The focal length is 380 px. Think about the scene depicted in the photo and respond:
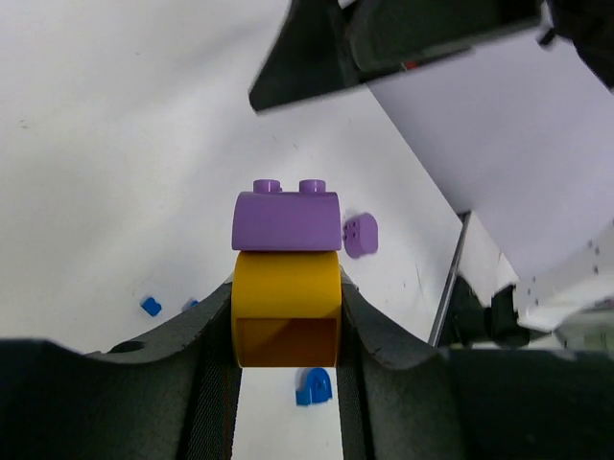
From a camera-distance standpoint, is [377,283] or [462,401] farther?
[377,283]

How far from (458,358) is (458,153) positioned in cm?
79.6

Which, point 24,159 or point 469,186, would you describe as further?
point 469,186

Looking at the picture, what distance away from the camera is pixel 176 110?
42.2 centimetres

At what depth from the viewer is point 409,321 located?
0.592 meters

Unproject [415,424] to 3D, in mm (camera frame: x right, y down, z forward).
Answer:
(14, 24, 46)

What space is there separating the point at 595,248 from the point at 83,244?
0.543 meters

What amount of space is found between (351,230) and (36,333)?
0.377m

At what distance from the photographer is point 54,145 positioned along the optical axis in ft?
1.086

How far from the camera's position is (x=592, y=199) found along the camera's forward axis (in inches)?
27.60

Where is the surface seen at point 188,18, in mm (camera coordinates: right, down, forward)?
(-149, -272, 472)

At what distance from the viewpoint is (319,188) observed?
0.124 m

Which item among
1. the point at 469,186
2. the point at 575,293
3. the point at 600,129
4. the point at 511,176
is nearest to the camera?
the point at 575,293

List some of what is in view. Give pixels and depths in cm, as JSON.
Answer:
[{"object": "blue arch", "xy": [316, 385], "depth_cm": 42.3}, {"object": "purple arch", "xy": [361, 235], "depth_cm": 52.3}, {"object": "orange lego", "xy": [286, 307], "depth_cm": 10.6}, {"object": "purple studded lego", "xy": [286, 220], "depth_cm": 11.1}]

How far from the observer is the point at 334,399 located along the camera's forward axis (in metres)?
0.453

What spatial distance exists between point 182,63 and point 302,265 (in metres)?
0.423

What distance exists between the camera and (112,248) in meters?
0.339

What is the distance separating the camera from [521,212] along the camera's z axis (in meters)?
0.780
